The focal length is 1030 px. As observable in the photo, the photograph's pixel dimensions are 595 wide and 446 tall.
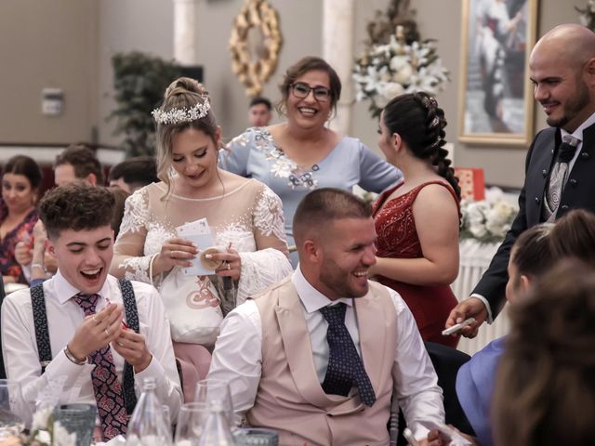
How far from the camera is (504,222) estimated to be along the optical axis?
5.38m

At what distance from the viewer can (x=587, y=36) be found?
3098 millimetres

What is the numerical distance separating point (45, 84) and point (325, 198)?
1295cm

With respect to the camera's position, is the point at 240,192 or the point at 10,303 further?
the point at 240,192

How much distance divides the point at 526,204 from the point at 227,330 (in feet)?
3.76

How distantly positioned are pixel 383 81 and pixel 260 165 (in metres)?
1.50

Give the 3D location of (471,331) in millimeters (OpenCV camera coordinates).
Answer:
(522, 324, 3100)

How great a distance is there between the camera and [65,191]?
2.99 m

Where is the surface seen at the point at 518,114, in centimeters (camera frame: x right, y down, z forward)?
(148, -72, 692)

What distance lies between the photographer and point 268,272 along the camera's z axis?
3348 millimetres

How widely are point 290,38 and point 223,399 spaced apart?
8.33 meters

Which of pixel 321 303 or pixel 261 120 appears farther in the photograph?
pixel 261 120

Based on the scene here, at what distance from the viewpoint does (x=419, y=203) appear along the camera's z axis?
138 inches

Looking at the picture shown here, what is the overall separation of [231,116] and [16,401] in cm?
931

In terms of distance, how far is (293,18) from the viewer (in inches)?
393

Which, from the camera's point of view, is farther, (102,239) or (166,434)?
(102,239)

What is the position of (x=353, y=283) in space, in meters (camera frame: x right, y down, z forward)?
(0.15, 0.16, 2.75)

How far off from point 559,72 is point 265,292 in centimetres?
109

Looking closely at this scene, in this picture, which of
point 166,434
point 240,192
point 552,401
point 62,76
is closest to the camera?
point 552,401

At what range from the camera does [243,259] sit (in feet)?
11.0

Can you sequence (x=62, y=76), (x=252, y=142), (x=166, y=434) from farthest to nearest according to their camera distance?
(x=62, y=76) > (x=252, y=142) > (x=166, y=434)

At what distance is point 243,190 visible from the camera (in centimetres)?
350

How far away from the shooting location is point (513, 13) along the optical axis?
6906 mm
